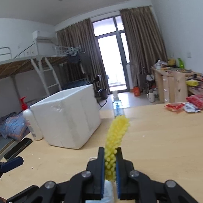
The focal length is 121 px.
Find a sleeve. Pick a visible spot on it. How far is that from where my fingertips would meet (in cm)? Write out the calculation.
Where the fingertips would meet: at (110, 152), depth ≈ 12.9 cm
Sleeve: at (115, 137), depth ≈ 10.6 cm
Ahead = object depth - fingertip depth = 10.6 - 12.9 = -2.3 cm
Right of the fingertips ≈ 0.4 cm
Down from the fingertips ≈ -2.1 cm
Total distance = sqrt(ahead^2 + right^2 + down^2) = sqrt((-2.3)^2 + 0.4^2 + (-2.1)^2) = 3.1 cm
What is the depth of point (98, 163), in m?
0.09
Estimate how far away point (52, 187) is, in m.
0.06
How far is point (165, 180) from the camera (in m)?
0.20
